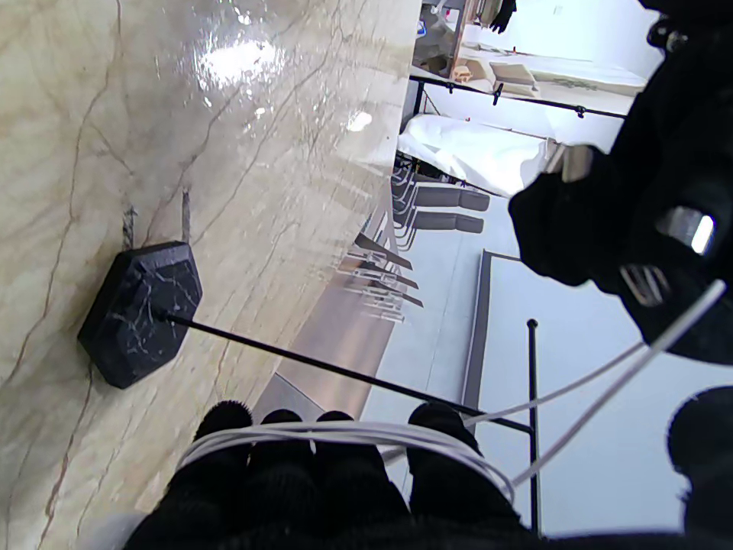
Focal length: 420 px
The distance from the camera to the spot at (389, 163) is 40.3 inches.
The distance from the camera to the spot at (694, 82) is 6.4 inches.
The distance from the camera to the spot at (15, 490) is 8.1 inches.
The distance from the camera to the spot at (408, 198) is 50.2 inches.
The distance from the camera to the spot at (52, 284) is 7.7 inches.
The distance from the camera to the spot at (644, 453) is 27.4 inches.
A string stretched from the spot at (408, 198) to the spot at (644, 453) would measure 33.3 inches.
